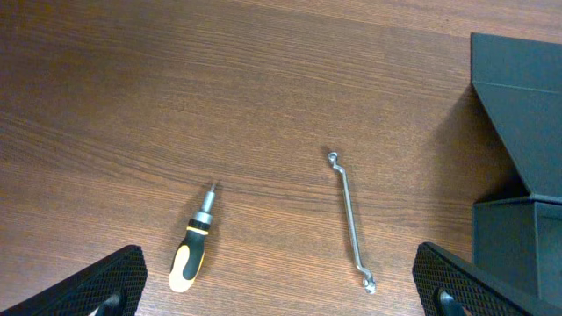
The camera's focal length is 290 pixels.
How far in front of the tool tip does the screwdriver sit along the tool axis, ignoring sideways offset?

155 millimeters

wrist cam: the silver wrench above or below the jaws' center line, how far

Down by 188 millimeters

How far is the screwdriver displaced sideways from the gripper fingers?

Left by 96 millimeters

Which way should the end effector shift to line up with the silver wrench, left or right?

Right

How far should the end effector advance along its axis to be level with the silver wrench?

147 millimeters

